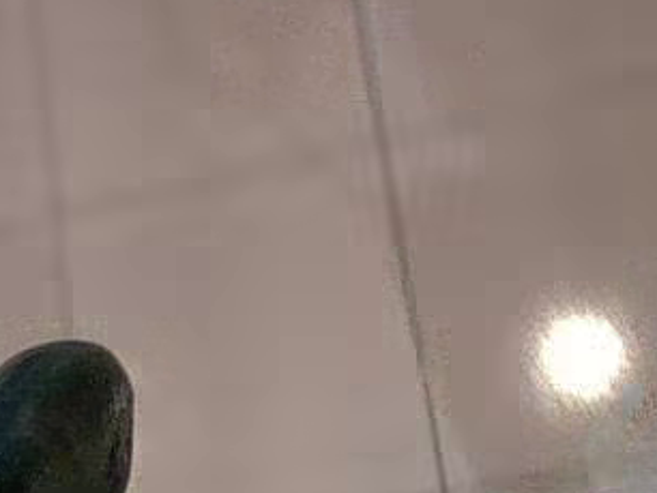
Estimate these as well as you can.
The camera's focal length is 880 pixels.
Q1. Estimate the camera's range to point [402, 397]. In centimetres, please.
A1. I'd say 67.6 centimetres.

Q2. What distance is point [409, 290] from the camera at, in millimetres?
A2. Around 695 millimetres.

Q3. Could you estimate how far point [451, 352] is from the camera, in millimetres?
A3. It's about 676 millimetres away.

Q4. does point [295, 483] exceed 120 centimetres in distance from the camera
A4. no

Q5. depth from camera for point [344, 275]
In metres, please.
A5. It's about 0.711 metres away.

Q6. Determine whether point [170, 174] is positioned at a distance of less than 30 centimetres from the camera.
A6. no

